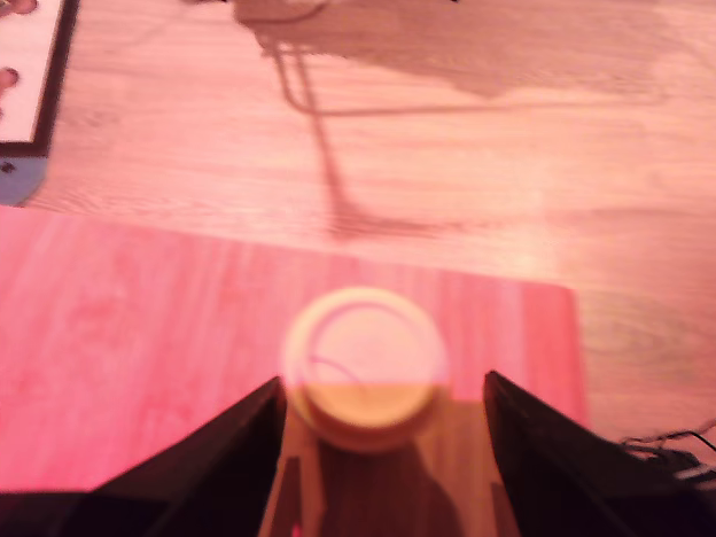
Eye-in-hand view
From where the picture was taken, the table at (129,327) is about 15 centimetres away.
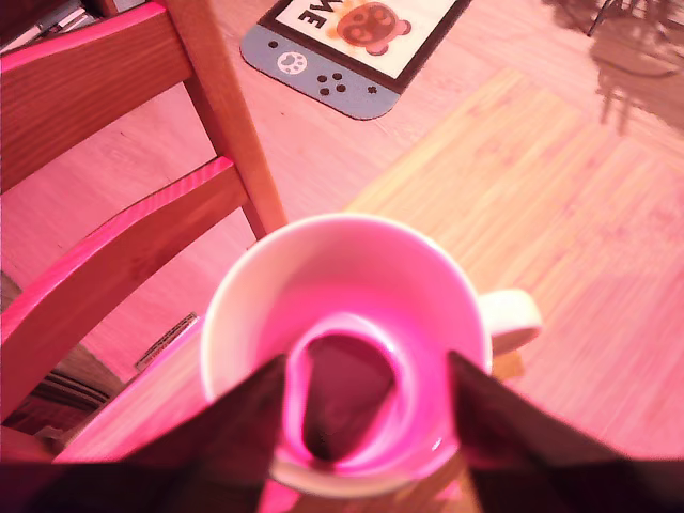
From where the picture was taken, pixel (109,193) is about 110 centimetres away.
